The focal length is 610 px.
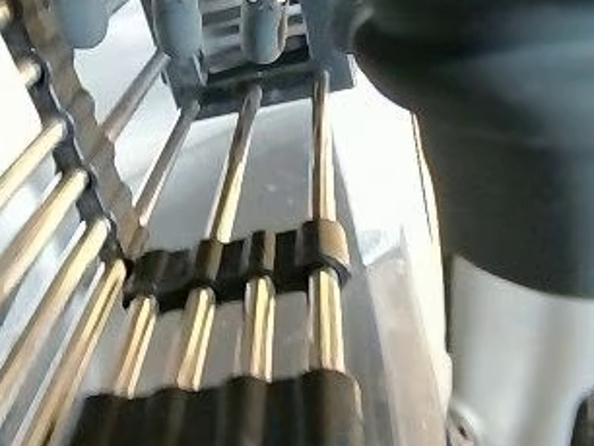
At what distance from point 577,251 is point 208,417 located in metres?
0.122

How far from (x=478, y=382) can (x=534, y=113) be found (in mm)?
39

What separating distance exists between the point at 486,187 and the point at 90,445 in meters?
0.136

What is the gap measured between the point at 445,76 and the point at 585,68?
12 millimetres

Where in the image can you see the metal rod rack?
(171, 311)

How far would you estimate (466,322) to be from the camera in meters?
0.080

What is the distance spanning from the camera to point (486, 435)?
8.7 cm

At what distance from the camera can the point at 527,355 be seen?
77 mm

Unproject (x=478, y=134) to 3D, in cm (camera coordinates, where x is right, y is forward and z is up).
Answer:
(1.8, 6.4, 0.9)

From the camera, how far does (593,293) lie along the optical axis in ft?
0.227

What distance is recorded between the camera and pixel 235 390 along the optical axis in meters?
0.170

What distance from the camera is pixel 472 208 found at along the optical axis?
2.77 inches

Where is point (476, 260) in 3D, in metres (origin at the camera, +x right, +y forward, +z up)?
(0.020, 0.074, -0.004)

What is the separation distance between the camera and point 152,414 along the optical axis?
167mm

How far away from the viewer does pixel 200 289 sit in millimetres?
215
